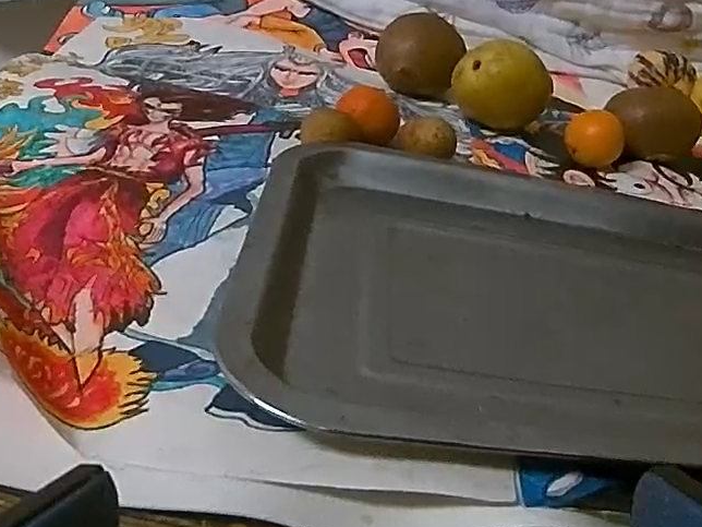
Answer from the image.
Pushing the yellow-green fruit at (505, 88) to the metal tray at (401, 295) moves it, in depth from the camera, closer
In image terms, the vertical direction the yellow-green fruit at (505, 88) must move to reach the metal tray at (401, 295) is down.
